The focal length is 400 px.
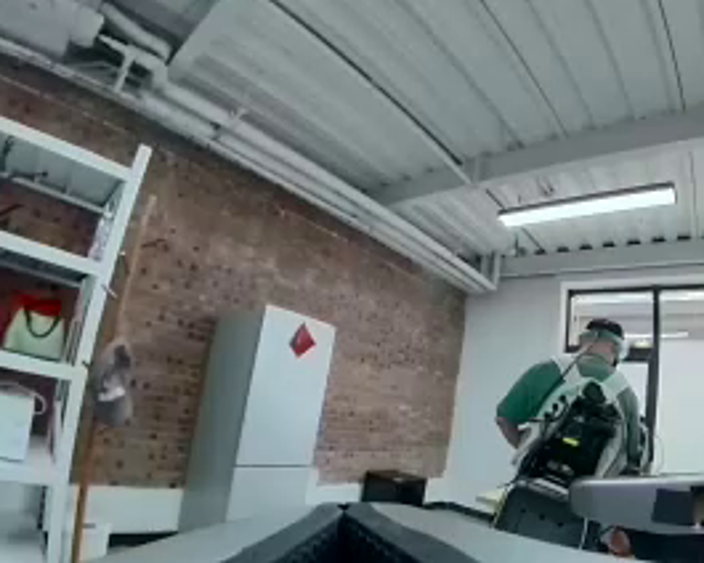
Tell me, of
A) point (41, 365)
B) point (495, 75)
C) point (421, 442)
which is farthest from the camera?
point (421, 442)

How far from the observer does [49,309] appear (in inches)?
57.48

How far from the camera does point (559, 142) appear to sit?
2.50m

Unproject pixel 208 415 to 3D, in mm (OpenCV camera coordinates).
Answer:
(-848, 789, 2204)

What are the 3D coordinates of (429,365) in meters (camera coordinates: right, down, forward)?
(0.840, 0.905, 4.240)

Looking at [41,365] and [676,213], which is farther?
[676,213]

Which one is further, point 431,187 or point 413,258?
point 413,258

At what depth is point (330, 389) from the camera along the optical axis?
320.5cm

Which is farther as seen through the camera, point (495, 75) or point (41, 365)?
point (495, 75)

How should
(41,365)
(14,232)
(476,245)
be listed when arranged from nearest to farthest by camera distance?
(41,365) < (14,232) < (476,245)

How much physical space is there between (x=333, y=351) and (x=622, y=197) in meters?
2.43

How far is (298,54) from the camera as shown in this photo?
2.19 m

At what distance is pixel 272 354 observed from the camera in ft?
6.91

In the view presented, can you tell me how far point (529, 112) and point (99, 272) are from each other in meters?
2.55

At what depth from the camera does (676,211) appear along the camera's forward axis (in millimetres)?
3035

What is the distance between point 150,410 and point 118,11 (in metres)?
2.26

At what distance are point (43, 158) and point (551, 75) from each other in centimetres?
260.7

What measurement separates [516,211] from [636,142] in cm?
97.0

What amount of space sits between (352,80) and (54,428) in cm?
258.0

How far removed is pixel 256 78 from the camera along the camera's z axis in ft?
7.96

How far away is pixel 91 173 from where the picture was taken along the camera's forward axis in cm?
158.2

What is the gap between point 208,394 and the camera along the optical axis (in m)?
2.28

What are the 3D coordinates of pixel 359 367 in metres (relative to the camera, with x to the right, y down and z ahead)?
(0.072, 0.764, 3.480)
